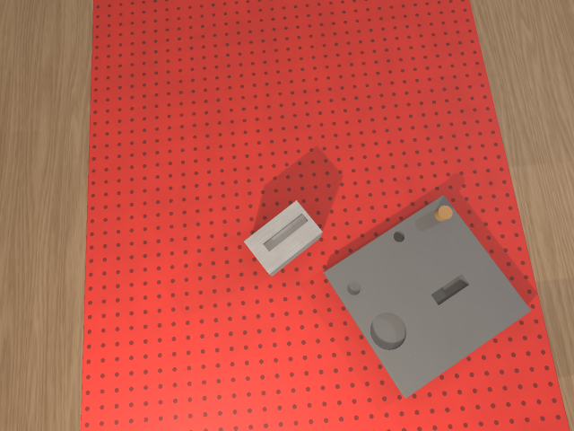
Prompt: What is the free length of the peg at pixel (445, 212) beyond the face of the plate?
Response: 1.5cm

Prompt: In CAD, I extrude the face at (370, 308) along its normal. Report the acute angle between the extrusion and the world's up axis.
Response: 0°

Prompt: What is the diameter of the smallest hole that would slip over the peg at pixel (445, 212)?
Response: 1.9cm

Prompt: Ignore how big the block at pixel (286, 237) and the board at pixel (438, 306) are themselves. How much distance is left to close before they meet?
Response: 4.1cm

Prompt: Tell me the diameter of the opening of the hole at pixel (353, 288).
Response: 1.8cm

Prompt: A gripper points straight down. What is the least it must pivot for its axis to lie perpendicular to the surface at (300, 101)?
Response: 0°

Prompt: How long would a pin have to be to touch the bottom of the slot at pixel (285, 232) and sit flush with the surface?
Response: 0.9cm

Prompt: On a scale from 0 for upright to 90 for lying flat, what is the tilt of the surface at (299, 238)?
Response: 90°

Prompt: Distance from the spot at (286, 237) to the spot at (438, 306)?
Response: 22.3cm

